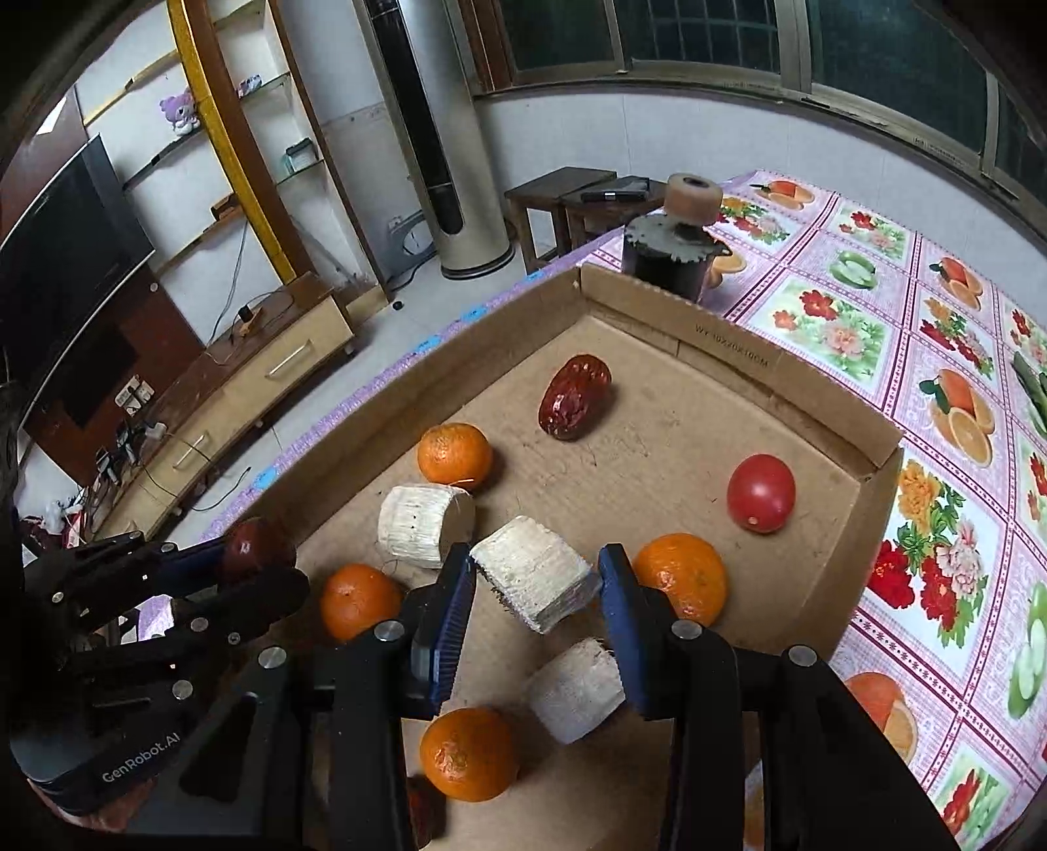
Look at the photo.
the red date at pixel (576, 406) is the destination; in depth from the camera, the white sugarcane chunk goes farther
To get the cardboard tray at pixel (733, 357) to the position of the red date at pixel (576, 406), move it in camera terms 8.1 centimeters left, 2.7 centimeters down and 0.2 centimeters back.
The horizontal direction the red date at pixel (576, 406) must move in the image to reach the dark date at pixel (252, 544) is left.
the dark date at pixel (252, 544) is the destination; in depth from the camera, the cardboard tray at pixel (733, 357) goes closer
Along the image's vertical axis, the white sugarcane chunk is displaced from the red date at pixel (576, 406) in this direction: down.
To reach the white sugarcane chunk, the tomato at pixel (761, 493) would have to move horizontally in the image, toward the left.
